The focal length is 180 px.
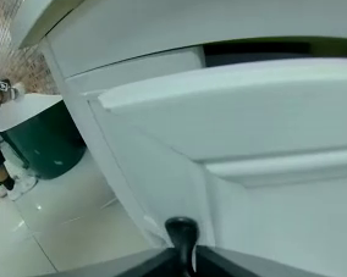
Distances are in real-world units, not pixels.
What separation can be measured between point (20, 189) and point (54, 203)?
0.528m

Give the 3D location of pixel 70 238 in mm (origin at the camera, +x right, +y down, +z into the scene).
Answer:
(-529, 492, 791)

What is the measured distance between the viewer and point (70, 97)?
0.362 m

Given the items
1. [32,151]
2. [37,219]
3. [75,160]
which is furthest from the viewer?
[75,160]

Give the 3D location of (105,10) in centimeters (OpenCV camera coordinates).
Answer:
(-8.1, -15.3, 19.4)

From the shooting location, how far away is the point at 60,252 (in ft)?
2.406

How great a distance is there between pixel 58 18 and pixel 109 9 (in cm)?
11.7

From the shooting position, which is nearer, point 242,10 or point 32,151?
point 242,10

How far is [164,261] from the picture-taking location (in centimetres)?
8.4

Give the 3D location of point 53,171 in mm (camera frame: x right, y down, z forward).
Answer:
(-943, 241, 1300)

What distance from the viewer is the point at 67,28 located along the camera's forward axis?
9.75 inches

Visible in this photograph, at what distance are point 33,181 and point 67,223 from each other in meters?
0.710

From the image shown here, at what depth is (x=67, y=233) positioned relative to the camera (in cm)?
82.0

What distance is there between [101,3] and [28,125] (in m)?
1.295

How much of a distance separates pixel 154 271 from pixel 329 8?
7.45 inches

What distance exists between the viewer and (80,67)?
0.288 m

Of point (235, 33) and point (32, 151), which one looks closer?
point (235, 33)

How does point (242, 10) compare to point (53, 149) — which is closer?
point (242, 10)

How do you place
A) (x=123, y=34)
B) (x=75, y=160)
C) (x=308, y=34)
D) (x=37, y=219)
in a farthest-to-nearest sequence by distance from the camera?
(x=75, y=160) > (x=37, y=219) > (x=123, y=34) > (x=308, y=34)

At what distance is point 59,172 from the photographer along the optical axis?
1.326m

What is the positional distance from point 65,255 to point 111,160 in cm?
70.8

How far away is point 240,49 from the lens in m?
0.147

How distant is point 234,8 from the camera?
12.5 centimetres
